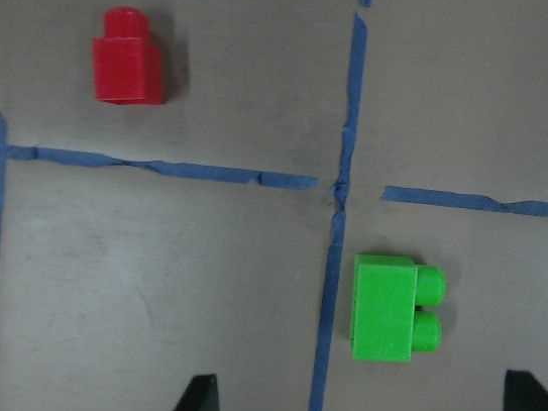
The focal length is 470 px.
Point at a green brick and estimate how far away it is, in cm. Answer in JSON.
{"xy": [390, 329], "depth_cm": 29.7}
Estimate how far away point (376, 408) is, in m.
0.341
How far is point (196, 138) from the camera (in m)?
0.318
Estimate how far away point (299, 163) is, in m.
0.318
